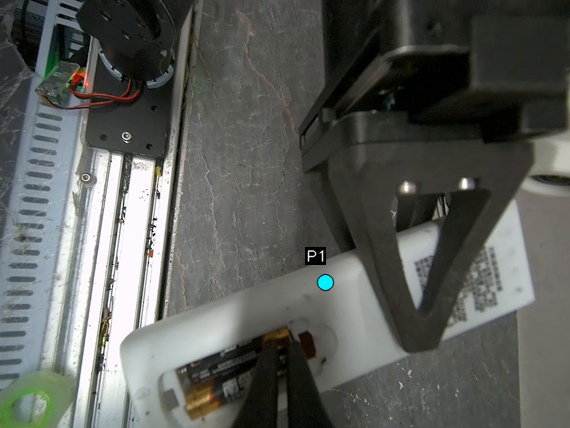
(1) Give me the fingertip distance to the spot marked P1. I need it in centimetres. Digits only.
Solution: 3.1
